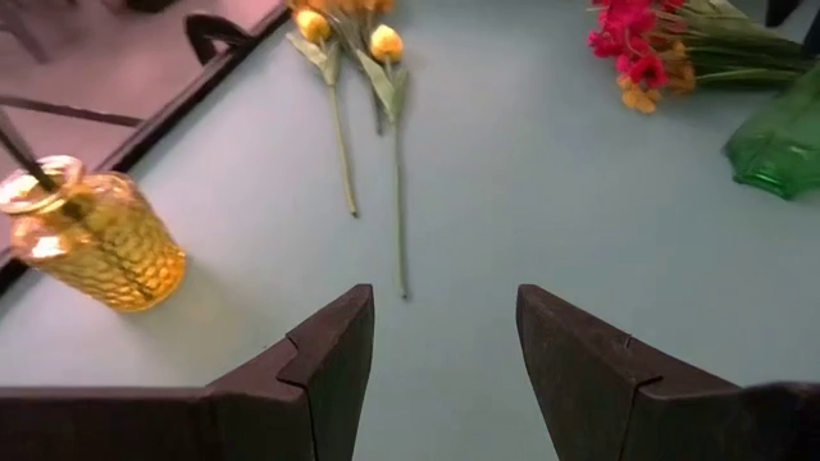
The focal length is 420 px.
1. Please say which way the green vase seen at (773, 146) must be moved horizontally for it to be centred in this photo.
left
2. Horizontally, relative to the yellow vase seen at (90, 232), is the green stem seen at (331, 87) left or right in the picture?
right
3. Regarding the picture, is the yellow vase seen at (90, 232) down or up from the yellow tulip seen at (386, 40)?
down
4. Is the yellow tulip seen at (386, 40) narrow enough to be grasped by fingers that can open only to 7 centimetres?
yes
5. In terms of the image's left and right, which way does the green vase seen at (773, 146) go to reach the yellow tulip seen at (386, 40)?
left
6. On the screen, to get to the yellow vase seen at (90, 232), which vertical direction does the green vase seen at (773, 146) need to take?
down
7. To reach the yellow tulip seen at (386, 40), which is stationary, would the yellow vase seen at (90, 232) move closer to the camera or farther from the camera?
farther
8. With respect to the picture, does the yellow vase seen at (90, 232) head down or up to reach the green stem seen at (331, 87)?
up
